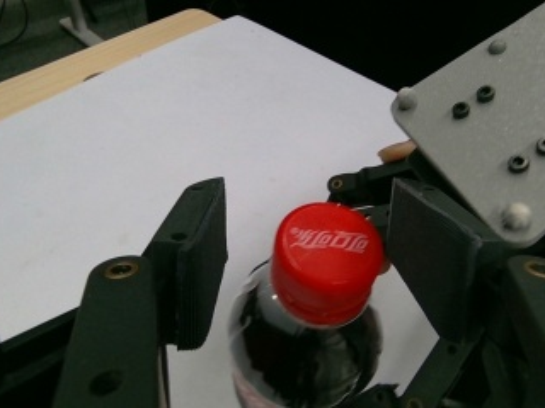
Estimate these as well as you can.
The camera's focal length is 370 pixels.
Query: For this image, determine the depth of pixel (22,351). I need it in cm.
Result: Roughly 6.4 centimeters.
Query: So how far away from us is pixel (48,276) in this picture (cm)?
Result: It's 30.2 centimeters away.
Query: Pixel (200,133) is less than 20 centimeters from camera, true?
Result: No.
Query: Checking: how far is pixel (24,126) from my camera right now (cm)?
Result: The camera is 39.7 centimeters from pixel (24,126).
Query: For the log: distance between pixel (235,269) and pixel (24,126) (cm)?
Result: Somewhere around 28.0 centimeters.
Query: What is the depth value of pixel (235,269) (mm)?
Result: Pixel (235,269) sits about 323 millimeters away.
